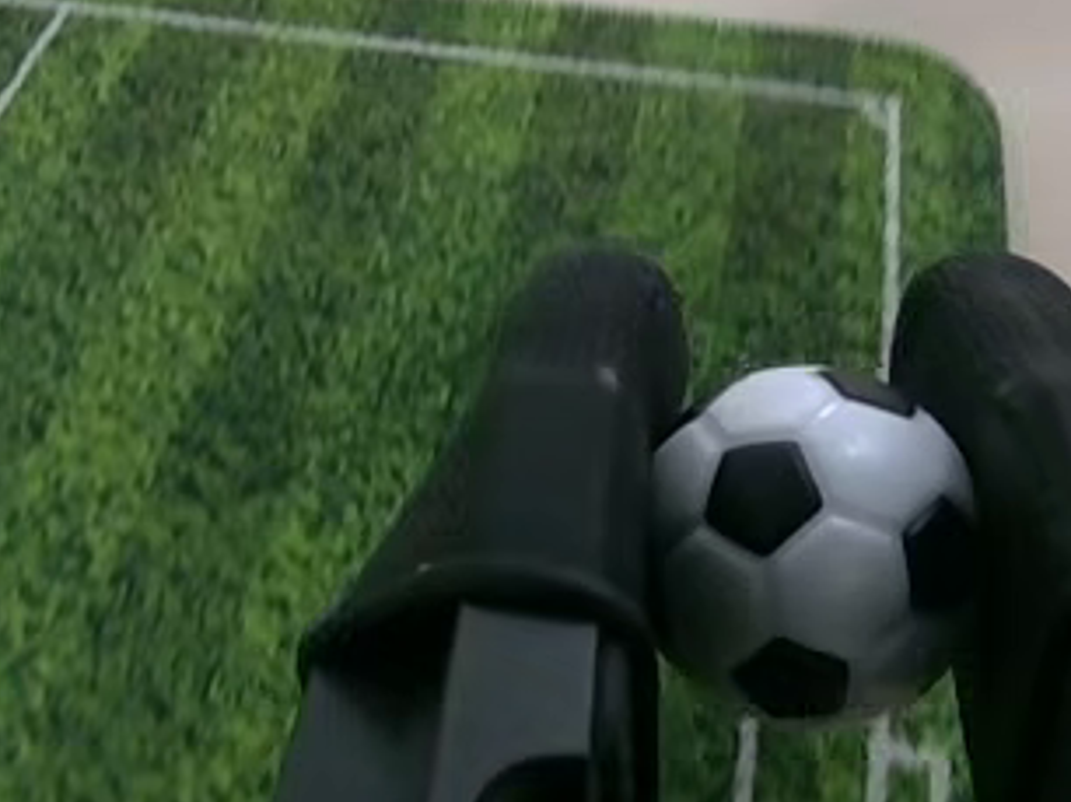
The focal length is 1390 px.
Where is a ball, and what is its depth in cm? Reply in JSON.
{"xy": [813, 499], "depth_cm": 7.9}
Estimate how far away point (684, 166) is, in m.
0.177
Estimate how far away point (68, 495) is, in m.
0.145
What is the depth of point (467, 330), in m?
0.160
